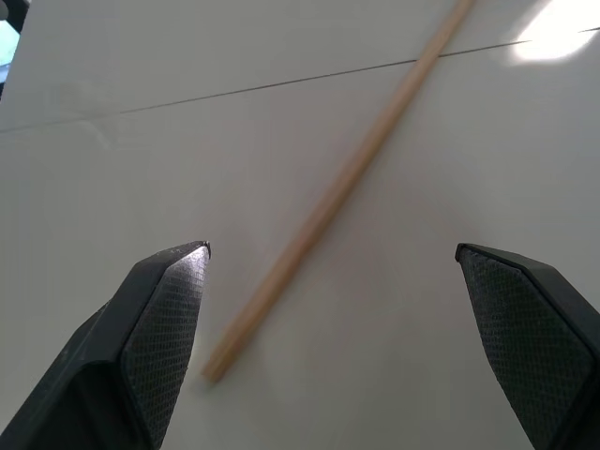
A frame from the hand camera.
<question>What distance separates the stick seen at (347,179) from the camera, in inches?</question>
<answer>5.6 inches</answer>
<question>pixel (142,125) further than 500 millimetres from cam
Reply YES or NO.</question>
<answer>NO</answer>
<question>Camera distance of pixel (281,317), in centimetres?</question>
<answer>12.3 centimetres</answer>
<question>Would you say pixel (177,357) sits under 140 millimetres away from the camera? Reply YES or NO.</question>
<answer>YES</answer>
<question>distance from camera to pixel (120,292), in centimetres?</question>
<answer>6.6 centimetres</answer>
